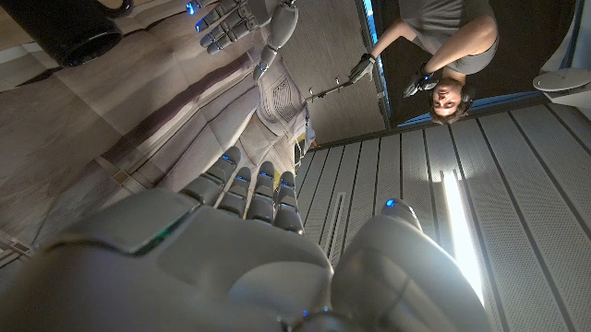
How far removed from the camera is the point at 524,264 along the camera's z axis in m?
1.051

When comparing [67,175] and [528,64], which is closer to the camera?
[67,175]

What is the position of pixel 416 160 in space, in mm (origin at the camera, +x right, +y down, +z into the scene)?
(1168, -94, 1920)

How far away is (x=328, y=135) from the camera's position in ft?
8.819

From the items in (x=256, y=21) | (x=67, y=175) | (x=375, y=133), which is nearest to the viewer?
(x=256, y=21)

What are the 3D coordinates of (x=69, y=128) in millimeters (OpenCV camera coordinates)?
(-469, -83, 433)

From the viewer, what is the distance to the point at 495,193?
4.509 feet

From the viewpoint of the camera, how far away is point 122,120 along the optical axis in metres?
0.477

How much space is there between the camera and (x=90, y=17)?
26.0 cm

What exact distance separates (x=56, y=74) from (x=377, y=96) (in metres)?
2.365

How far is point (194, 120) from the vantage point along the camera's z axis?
2.073 feet

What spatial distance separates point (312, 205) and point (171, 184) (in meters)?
1.590

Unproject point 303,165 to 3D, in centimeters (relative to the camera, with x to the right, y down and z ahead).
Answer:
(14.9, -6.2, 258.3)

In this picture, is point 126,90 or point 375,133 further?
point 375,133

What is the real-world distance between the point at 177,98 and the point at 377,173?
183.2 centimetres

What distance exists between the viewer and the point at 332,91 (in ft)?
7.679

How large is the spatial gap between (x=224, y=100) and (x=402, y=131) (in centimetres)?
216.5

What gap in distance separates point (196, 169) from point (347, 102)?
211.8 centimetres

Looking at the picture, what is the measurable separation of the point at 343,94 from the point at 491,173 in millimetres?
1455

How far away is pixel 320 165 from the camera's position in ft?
8.009

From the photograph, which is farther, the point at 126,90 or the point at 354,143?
the point at 354,143

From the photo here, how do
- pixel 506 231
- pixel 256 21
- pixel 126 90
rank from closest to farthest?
1. pixel 256 21
2. pixel 126 90
3. pixel 506 231

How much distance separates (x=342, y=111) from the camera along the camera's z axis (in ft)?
8.030
